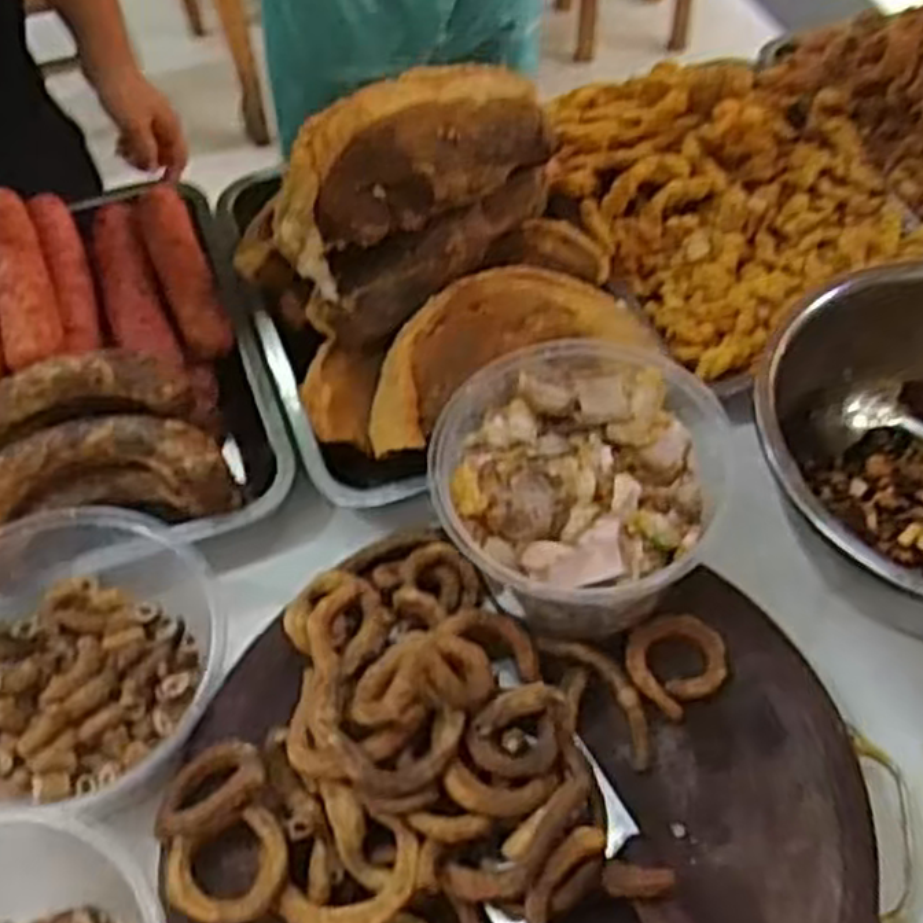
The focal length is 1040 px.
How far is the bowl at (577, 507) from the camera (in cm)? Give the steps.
Endpoints: (430, 484), (724, 484)
Real size ≈ 17.0 cm
Apparent size = 724 − 430 = 294 px
Distance = focal length × real size / apparent size = 1040 × 17.0 / 294 = 60.1 cm
